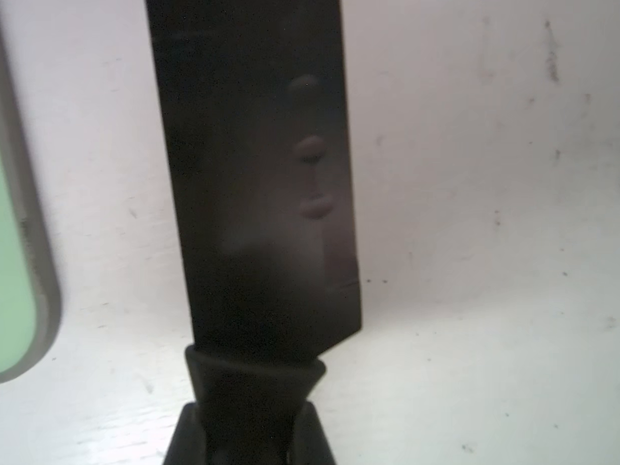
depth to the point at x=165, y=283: 13.1 cm
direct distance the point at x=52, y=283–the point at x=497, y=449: 19.2 cm
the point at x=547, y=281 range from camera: 15.2 cm
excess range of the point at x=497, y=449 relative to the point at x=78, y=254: 2.8 cm
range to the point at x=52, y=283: 12.3 cm
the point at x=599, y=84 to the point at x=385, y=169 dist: 8.2 cm
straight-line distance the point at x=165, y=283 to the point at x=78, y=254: 3.9 cm
